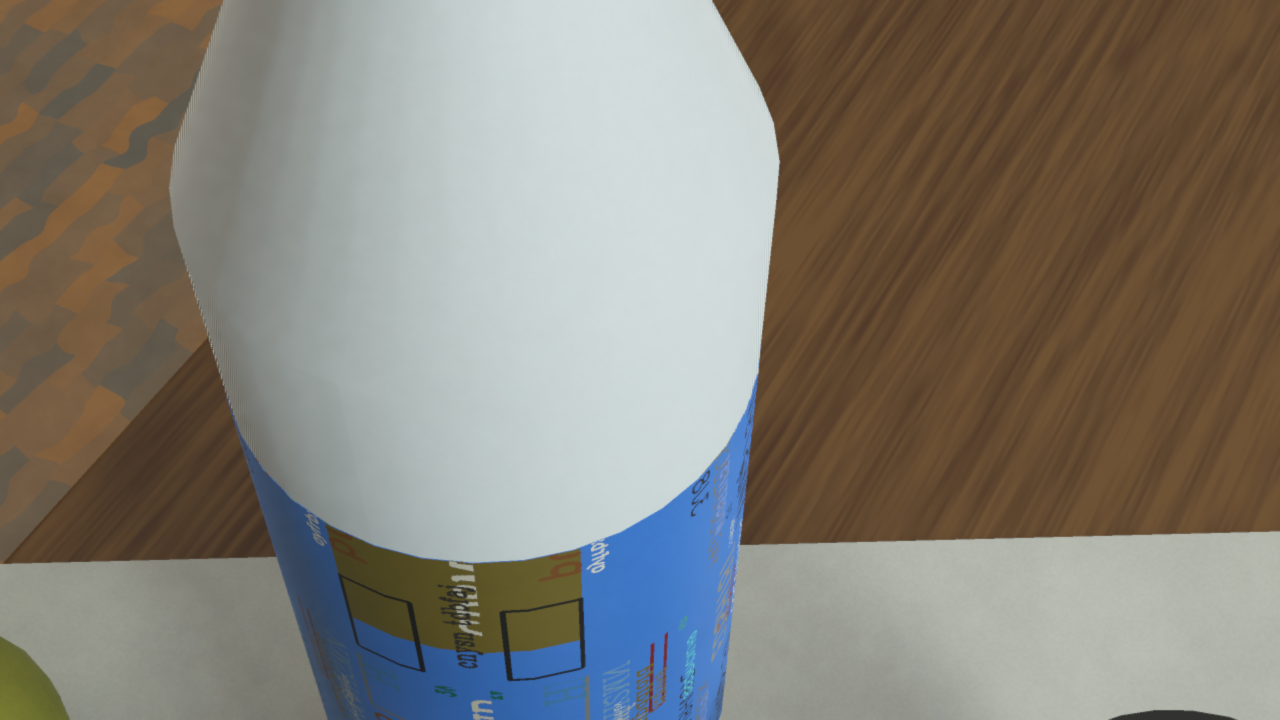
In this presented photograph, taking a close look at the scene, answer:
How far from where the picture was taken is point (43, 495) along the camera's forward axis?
1.51 m

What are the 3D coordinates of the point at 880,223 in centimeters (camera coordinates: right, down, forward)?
(6.3, -3.6, 46.0)

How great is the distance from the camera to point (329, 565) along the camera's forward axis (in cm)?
24.2

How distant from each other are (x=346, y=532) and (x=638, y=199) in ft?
0.22

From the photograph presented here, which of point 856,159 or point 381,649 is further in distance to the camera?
point 856,159

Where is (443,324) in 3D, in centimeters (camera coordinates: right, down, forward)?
(-2.2, -0.4, 19.3)

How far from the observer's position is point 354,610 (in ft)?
0.82

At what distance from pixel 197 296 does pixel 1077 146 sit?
31.7cm

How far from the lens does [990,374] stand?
432 mm

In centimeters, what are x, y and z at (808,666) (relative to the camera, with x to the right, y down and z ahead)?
(3.7, 6.7, 38.4)

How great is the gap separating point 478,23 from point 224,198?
4.2 centimetres

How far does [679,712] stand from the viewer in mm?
293

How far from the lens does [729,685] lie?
1.252ft

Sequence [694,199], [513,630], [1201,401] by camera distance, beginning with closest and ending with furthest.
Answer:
[694,199] < [513,630] < [1201,401]

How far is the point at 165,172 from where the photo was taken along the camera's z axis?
5.664 feet

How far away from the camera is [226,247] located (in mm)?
202

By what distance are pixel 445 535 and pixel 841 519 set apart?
0.20 metres

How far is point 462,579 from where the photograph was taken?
23.1 centimetres

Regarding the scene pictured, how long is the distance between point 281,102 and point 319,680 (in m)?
0.14

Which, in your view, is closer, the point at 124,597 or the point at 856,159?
the point at 124,597

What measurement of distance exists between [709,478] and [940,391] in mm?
200

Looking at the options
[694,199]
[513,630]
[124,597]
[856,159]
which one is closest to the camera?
[694,199]
